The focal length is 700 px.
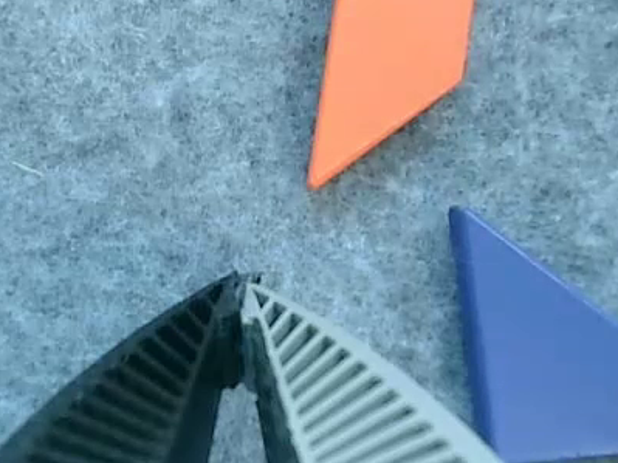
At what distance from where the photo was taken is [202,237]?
0.132 meters

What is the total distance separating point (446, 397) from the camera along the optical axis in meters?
0.132

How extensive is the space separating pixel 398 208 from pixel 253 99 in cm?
3.5

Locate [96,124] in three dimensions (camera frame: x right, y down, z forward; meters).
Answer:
(-0.041, -0.020, 0.132)

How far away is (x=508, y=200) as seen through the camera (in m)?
0.133

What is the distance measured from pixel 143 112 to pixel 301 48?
0.108 feet

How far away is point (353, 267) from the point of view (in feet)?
0.435

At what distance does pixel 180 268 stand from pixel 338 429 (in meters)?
0.054

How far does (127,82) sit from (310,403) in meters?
0.073

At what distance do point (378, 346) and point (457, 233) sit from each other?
0.084 feet

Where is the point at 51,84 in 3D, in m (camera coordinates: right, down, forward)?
(-0.050, -0.028, 0.132)

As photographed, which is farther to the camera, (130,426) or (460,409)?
(460,409)

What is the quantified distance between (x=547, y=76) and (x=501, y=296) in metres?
0.044

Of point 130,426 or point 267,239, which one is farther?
point 267,239

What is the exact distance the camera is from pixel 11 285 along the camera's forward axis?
0.131 m

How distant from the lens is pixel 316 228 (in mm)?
132

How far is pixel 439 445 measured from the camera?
87 mm

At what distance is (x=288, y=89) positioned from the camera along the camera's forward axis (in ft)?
0.436

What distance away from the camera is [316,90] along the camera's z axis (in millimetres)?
133

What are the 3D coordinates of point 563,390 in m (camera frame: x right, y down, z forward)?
(0.043, 0.027, 0.124)

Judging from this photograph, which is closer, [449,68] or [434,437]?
[434,437]
